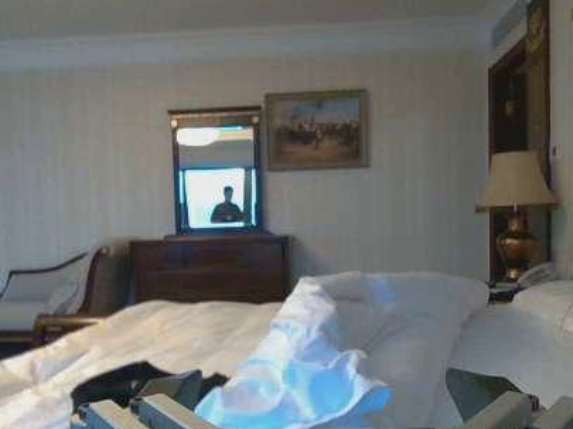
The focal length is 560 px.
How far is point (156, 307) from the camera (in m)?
2.382
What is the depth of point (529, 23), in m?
3.294
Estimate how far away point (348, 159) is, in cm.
437.4
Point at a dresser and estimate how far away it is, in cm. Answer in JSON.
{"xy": [244, 268], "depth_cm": 397.7}
